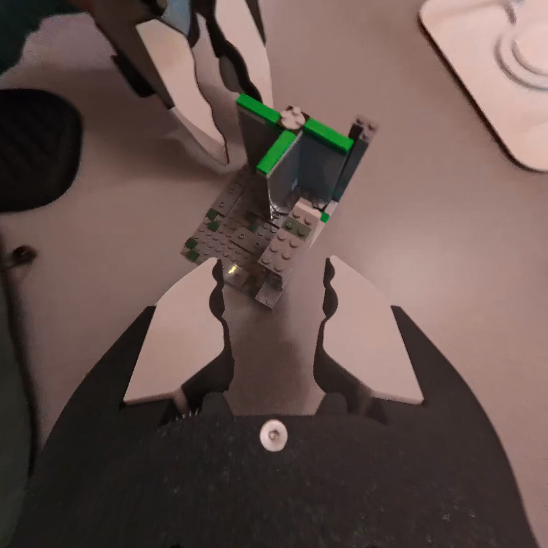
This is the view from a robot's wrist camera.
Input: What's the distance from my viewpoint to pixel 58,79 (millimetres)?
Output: 255 mm
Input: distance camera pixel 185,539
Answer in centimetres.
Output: 3.7 cm
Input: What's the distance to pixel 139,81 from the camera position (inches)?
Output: 6.6 in
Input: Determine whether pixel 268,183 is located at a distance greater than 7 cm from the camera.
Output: yes
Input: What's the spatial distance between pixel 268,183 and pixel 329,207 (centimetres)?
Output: 8.0 cm
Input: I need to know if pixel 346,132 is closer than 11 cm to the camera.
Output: no
